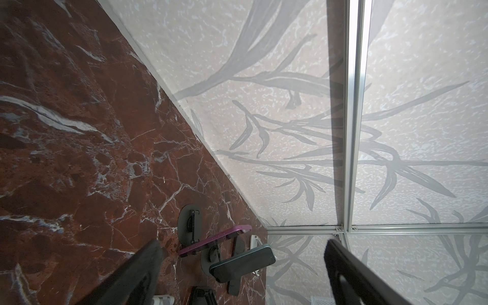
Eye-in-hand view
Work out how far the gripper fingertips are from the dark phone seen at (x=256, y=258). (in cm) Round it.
35
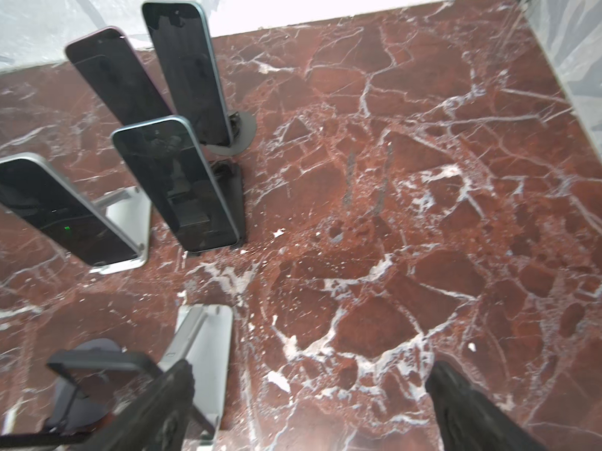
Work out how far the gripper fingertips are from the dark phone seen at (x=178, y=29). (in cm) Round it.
33
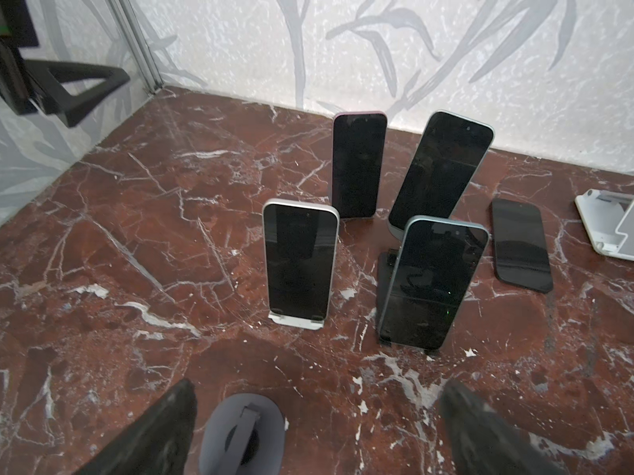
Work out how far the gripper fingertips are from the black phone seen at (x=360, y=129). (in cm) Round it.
32
